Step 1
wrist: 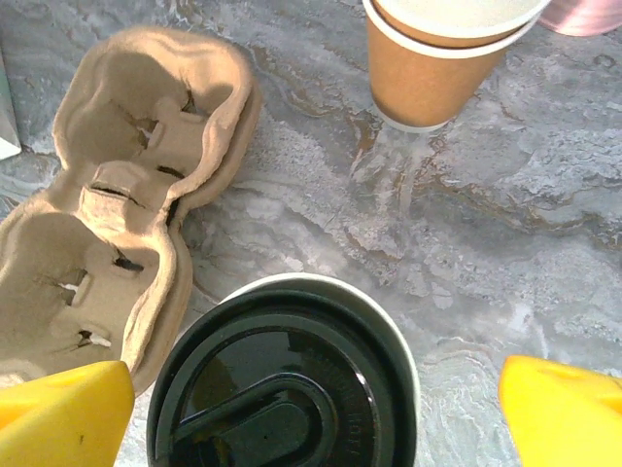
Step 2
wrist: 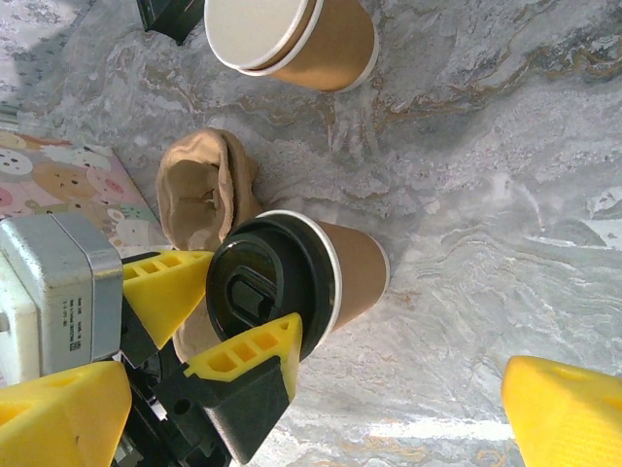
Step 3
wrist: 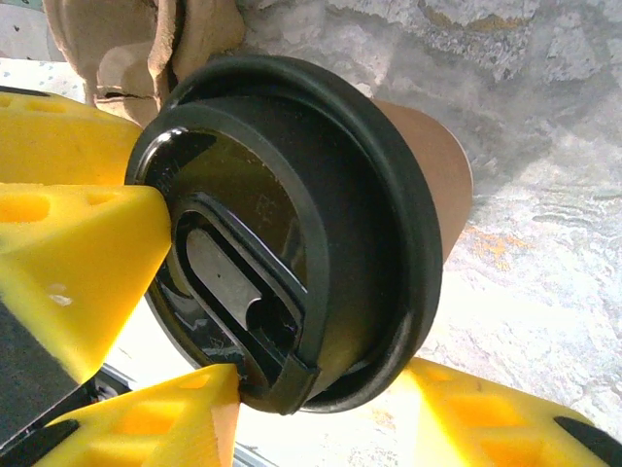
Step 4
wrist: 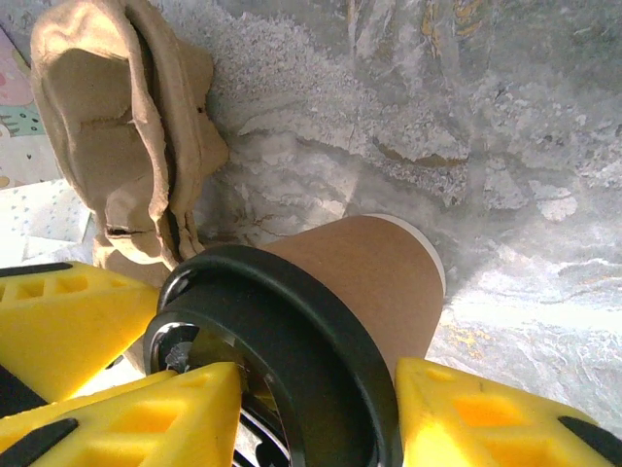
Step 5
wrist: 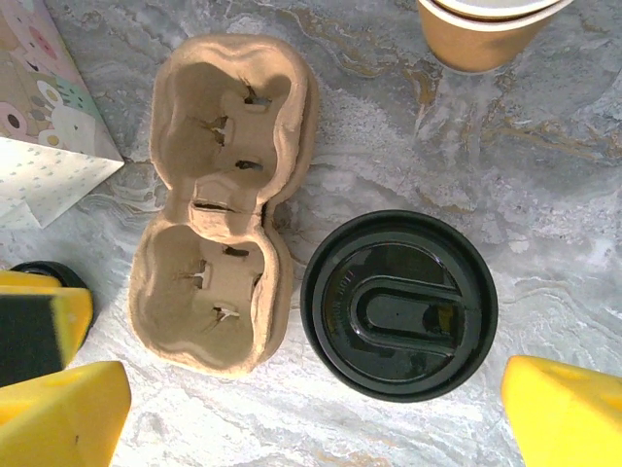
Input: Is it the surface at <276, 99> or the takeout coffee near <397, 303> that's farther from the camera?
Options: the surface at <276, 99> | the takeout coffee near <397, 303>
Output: the surface at <276, 99>
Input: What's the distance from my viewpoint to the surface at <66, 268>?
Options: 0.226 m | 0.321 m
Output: 0.321 m
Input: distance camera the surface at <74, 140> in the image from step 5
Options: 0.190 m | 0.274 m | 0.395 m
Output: 0.274 m
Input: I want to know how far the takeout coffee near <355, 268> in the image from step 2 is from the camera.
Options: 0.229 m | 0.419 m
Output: 0.229 m
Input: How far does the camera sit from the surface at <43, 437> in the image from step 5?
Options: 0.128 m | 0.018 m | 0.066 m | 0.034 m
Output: 0.066 m
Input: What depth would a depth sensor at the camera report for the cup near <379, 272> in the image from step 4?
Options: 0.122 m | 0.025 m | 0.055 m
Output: 0.122 m
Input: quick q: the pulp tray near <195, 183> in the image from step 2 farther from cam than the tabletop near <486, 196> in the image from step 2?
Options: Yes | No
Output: Yes
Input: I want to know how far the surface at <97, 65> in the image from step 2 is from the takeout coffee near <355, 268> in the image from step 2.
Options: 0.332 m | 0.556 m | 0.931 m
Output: 0.556 m
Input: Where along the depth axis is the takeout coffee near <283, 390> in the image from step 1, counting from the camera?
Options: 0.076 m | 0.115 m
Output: 0.115 m
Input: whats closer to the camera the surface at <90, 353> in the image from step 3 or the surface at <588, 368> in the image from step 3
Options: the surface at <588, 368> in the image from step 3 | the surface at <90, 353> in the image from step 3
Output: the surface at <90, 353> in the image from step 3
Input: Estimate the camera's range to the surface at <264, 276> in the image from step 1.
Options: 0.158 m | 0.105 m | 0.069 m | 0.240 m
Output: 0.240 m
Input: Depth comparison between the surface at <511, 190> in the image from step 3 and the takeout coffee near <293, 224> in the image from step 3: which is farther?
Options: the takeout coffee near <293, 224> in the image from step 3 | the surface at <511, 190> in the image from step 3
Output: the surface at <511, 190> in the image from step 3
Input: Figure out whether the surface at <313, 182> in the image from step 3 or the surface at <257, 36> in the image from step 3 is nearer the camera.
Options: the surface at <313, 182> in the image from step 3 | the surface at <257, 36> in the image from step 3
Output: the surface at <313, 182> in the image from step 3
